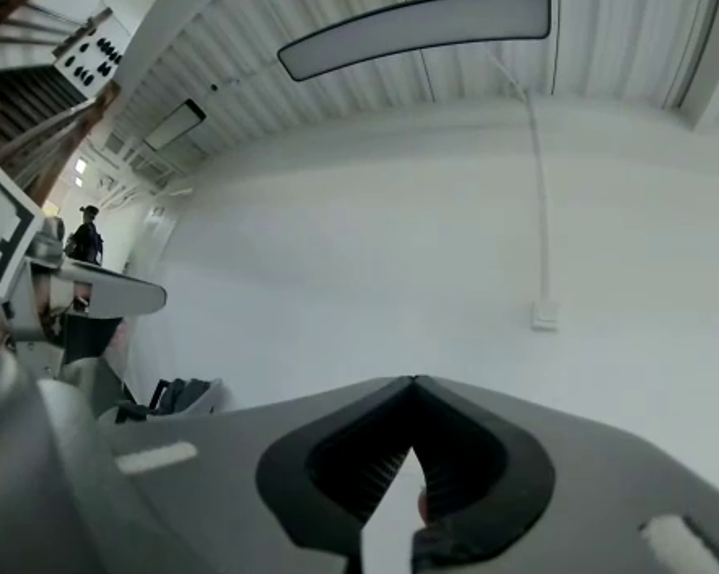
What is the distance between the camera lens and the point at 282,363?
1.053 metres

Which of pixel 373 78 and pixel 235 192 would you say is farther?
pixel 235 192

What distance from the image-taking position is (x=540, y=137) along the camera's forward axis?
2.595 feet

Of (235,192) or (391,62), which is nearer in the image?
(391,62)

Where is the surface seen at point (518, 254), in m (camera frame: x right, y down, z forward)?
(0.548, -0.105, 0.730)

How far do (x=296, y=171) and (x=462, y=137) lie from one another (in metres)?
1.020

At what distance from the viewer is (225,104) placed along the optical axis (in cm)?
164.2

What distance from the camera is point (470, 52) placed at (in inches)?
31.75

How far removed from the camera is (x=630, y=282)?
20.06 inches

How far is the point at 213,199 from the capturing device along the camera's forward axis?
1.904 metres

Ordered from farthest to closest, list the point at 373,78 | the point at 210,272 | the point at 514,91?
the point at 210,272, the point at 373,78, the point at 514,91

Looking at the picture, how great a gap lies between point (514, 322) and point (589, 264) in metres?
0.344

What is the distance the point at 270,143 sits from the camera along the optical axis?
5.895 ft

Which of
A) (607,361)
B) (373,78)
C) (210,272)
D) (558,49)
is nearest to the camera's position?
(607,361)

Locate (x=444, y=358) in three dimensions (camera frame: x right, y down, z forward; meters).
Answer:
(0.270, 0.240, 0.758)

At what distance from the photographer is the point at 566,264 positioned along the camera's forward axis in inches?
25.09

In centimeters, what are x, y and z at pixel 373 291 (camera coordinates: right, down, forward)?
(5.2, 1.9, 95.2)

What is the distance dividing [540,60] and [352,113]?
1.215m

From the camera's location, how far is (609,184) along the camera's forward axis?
600 millimetres

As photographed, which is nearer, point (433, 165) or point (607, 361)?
point (607, 361)

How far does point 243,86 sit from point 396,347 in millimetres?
2018

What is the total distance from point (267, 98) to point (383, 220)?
4.697 ft

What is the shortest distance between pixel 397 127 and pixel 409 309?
1.042m
